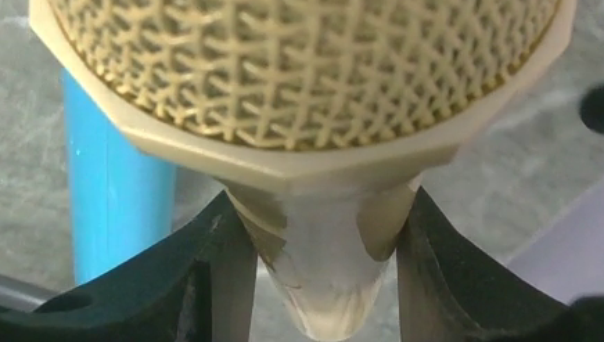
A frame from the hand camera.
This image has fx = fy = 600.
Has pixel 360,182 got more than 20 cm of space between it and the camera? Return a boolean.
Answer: false
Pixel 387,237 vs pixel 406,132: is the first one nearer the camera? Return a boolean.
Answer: false
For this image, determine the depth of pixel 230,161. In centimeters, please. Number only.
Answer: 6.9
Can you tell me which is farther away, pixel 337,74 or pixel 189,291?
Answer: pixel 189,291
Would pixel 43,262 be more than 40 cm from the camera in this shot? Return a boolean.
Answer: false
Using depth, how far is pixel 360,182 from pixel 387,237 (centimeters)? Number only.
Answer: 4.1
